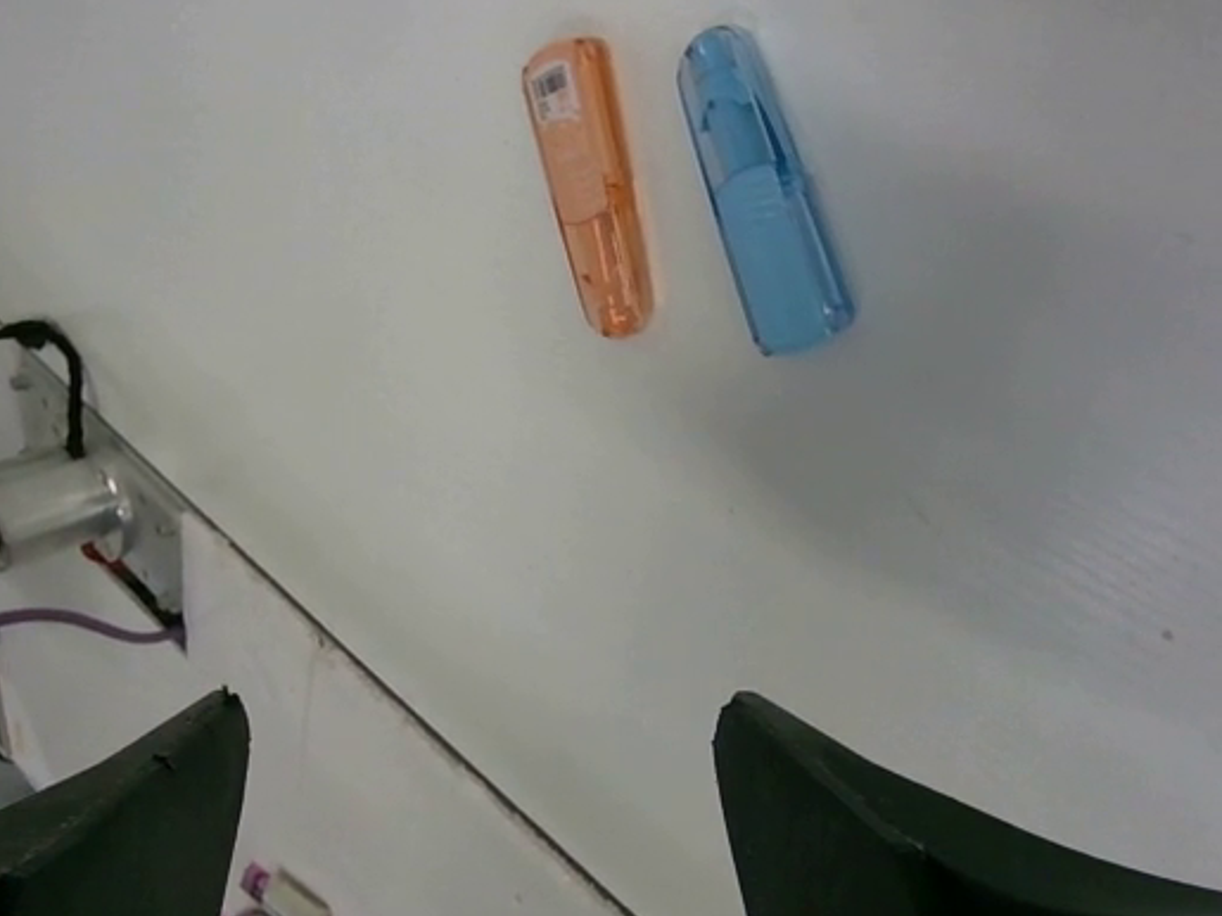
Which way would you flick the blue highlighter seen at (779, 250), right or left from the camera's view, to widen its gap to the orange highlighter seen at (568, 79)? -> right
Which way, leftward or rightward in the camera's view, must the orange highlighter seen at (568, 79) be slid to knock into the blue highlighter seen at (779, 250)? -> rightward
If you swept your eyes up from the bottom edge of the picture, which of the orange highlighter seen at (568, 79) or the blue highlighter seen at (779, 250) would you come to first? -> the blue highlighter
